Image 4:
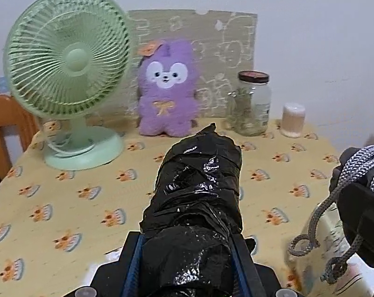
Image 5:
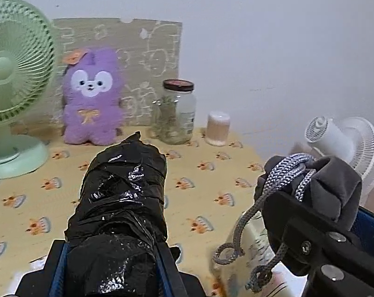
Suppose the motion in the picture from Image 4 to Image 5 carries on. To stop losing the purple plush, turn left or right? left
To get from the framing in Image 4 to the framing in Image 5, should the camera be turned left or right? right
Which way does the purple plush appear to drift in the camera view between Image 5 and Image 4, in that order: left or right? right
